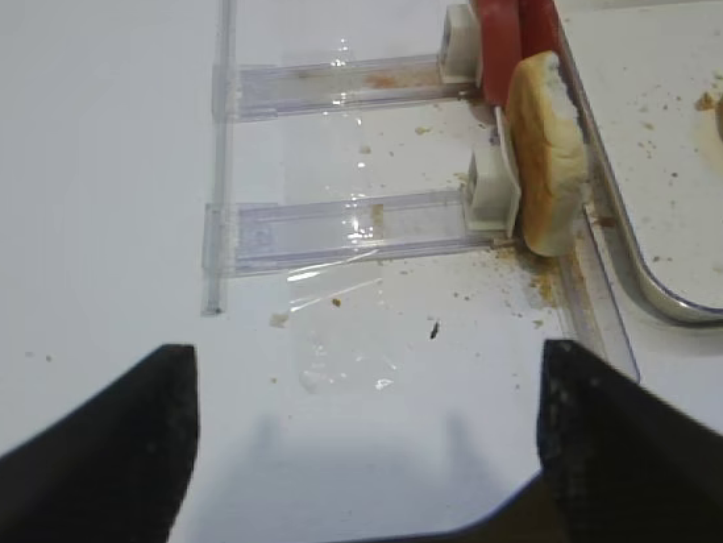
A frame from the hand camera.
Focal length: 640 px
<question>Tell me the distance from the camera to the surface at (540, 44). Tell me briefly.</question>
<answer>Its depth is about 31.5 centimetres.</answer>
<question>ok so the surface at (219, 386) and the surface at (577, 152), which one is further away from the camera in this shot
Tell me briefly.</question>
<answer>Probably the surface at (219, 386).</answer>
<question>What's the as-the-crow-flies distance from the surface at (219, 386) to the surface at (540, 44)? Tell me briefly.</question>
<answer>That's roughly 22.4 centimetres.</answer>
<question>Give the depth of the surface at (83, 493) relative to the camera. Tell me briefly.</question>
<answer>I'd estimate 7.8 centimetres.</answer>
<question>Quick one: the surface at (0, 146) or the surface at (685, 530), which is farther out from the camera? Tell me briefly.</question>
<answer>The surface at (0, 146), it's more distant.</answer>
